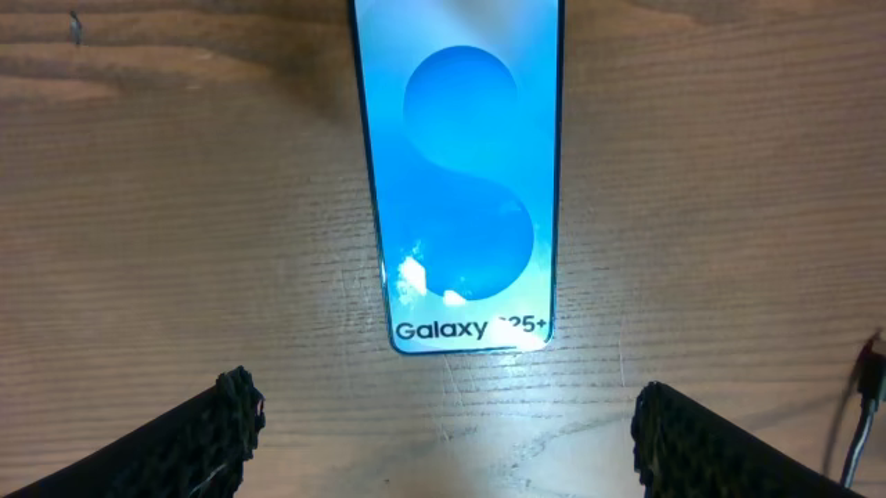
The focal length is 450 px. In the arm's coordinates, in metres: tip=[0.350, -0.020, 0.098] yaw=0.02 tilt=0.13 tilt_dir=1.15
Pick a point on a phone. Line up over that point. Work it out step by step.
Phone: pixel (460, 57)
Where the gripper would land: (431, 251)
Gap right in the image ≈ 0.010 m
Gap up in the image ≈ 0.075 m
Image right, in the arm's axes = (cos(yaw), sin(yaw)) = (cos(0.02), sin(0.02)) = (1.000, 0.020)
Image up, in the arm's axes = (-sin(yaw), cos(yaw)) = (-0.020, 1.000)
Move = gap right × image right + gap up × image up = 0.010 × (1.000, 0.020) + 0.075 × (-0.020, 1.000) = (0.009, 0.075) m
Goal = tip + move = (0.350, -0.020) + (0.009, 0.075) = (0.359, 0.055) m
Length of the move = √(0.009² + 0.075²) = 0.076 m
Lined up before moving (within 0.02 m)? 0.076 ≥ 0.02, so no
